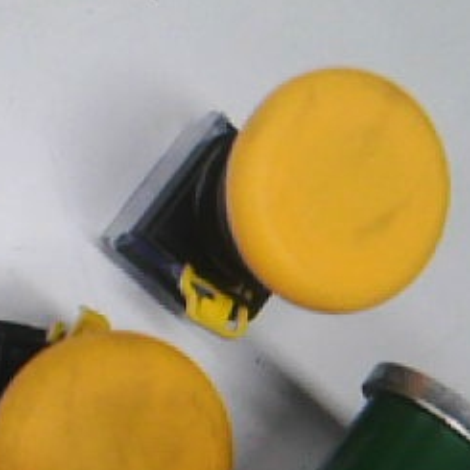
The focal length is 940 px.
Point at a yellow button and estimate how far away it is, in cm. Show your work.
Location: (338, 187)
Endpoints: (337, 70), (337, 311)
Apparent span = 311 - 70 = 241 px
Actual span: about 3.8 cm
Depth = focal length * actual span / apparent span = 940 * 3.8 / 241 = 14.8 cm
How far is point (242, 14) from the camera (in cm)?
22.0
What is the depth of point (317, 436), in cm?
23.3
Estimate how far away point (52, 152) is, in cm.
21.0
